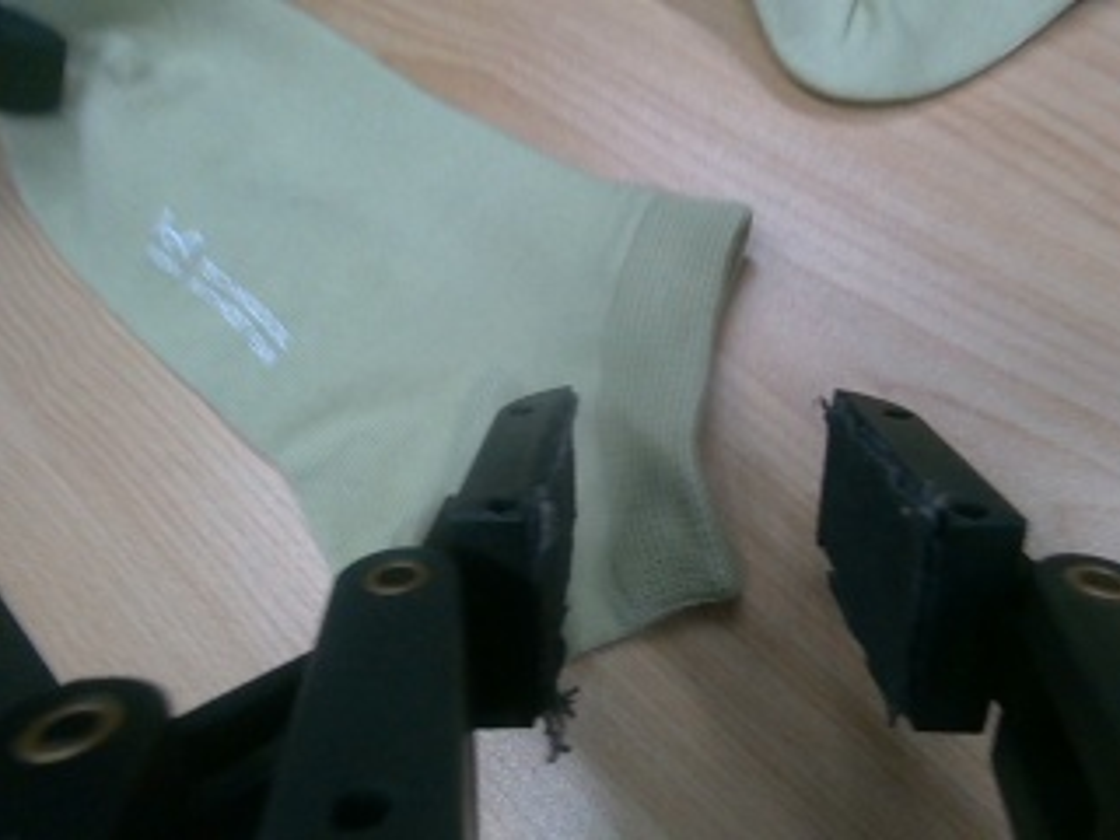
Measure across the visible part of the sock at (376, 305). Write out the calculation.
Real size ≈ 8.2 cm
Edges: (294, 490), (461, 116)
Apparent size = √((461 - 294)² + (490 - 116)²) = 410 px
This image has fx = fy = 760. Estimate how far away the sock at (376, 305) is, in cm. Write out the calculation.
Depth = focal length · real size / apparent size = 760 · 8.2 / 410 = 15.2 cm
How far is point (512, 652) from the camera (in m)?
0.07
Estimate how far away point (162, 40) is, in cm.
16.8
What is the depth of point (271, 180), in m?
0.15
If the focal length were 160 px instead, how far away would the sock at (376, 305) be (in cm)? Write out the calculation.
Depth = focal length · real size / apparent size = 160 · 8.2 / 410 = 3.2 cm
